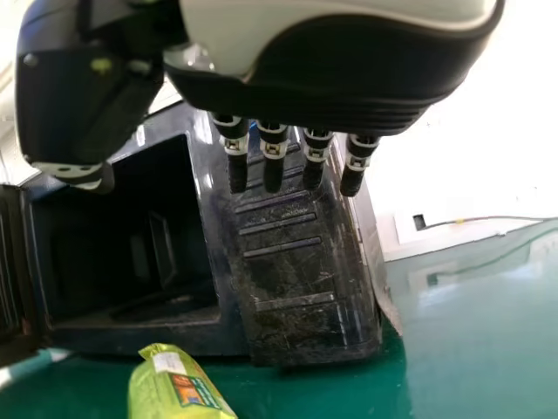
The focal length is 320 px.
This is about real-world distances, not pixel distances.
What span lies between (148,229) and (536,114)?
3.228 feet

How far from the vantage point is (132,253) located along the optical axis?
587 mm

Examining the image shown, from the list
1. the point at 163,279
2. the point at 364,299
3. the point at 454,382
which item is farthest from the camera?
the point at 163,279

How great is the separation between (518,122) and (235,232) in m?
0.777

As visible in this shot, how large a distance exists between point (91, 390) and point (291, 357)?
0.215m

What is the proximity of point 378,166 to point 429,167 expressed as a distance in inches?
5.25

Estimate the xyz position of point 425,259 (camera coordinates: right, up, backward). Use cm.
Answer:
(27.7, -14.6, -61.1)

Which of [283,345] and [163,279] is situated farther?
[163,279]

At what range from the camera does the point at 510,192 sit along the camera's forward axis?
2.148ft

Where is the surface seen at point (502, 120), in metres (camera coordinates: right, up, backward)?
(0.538, 0.172, -0.690)

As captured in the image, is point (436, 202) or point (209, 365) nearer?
point (209, 365)

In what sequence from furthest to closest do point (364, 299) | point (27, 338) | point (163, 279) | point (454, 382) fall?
point (163, 279), point (27, 338), point (364, 299), point (454, 382)

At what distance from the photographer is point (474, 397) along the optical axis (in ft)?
0.441

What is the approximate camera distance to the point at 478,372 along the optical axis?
0.159 metres

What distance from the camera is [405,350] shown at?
0.228 m

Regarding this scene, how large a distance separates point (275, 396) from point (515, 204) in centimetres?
69.6

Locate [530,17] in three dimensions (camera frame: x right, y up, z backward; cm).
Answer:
(67.5, 48.2, -65.3)

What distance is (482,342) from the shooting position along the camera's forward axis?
19.4 centimetres

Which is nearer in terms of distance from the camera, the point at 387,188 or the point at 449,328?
the point at 449,328

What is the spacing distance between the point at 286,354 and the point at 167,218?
0.537 m

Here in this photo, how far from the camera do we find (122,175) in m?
0.386

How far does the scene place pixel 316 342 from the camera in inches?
8.80

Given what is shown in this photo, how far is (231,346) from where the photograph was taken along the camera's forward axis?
268mm
